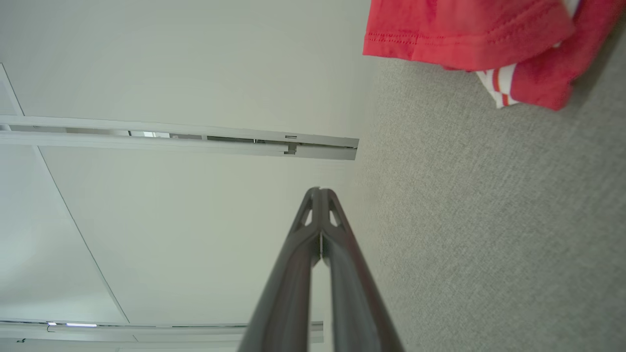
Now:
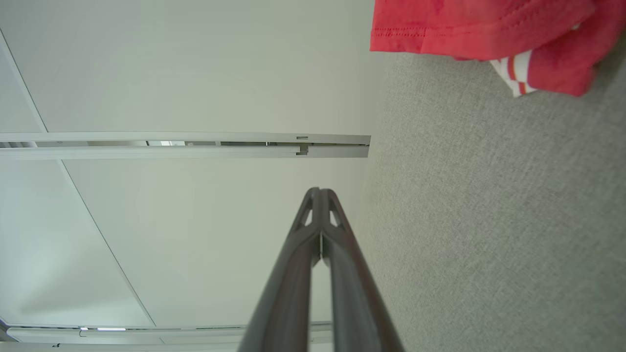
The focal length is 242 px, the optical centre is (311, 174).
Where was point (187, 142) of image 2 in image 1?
[171, 134]
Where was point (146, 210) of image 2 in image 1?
[125, 203]
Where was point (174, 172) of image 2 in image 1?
[157, 165]
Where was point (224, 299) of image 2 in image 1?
[202, 297]
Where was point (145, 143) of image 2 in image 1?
[128, 132]
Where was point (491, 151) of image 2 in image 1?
[473, 158]
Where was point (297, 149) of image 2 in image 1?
[285, 148]
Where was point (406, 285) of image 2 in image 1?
[386, 286]
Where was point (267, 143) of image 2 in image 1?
[255, 140]
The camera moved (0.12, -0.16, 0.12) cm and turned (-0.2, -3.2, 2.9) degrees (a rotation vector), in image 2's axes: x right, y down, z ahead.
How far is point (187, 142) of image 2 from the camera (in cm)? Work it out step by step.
Same point in image 1: (171, 134)
Lens distortion: small
Without the rotation = (171, 134) rotated by (0.2, 3.2, -2.9) degrees = (187, 141)
Shift in y = 141 - 142 = -1 px, too small to triangulate
Depth ≈ 72.6 cm
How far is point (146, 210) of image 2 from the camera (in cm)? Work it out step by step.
Same point in image 1: (125, 203)
Lens distortion: small
Without the rotation = (125, 203) rotated by (0.2, 3.2, -2.9) degrees = (147, 210)
Shift in x = 147 - 146 = 1 px, too small to triangulate
Depth ≈ 81.6 cm
